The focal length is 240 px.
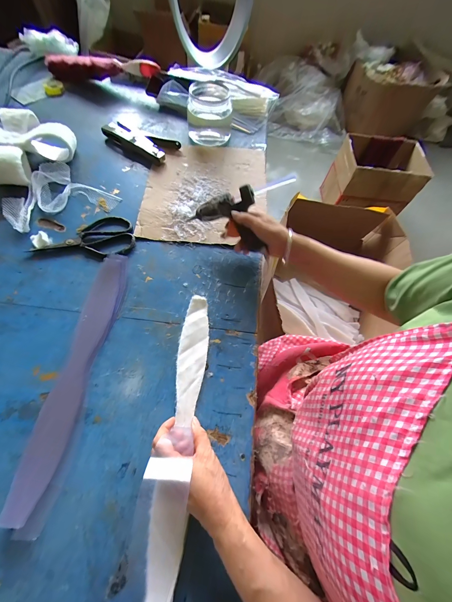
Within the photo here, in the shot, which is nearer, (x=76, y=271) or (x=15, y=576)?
(x=15, y=576)

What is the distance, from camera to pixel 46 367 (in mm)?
362

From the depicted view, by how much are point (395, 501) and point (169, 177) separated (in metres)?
0.644

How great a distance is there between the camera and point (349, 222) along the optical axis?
3.337 ft

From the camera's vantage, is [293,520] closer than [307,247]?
Yes

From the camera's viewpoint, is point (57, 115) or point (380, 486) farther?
point (57, 115)

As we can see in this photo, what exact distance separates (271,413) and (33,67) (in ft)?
4.018

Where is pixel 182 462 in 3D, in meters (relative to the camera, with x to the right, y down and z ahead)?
(-0.053, 0.197, 0.291)

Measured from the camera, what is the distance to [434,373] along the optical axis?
180 mm

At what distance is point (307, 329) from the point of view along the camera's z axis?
0.872 meters

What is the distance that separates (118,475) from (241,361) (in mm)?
223

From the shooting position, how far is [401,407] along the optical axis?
180 mm

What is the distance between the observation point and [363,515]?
163 millimetres

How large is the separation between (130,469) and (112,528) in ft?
0.198

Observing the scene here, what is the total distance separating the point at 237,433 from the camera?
0.341 m

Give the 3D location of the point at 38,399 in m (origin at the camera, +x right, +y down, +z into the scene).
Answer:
(-0.270, 0.141, 0.344)

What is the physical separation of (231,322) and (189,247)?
0.591 ft

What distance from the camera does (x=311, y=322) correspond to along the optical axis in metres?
0.884

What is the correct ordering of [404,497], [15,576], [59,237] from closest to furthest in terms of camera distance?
[404,497], [15,576], [59,237]

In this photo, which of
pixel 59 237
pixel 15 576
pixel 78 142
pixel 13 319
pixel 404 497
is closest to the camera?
pixel 404 497

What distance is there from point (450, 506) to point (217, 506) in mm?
208

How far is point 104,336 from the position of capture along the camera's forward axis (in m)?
0.388

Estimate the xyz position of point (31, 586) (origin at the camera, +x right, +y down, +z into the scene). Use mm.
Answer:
(-212, 313, 261)
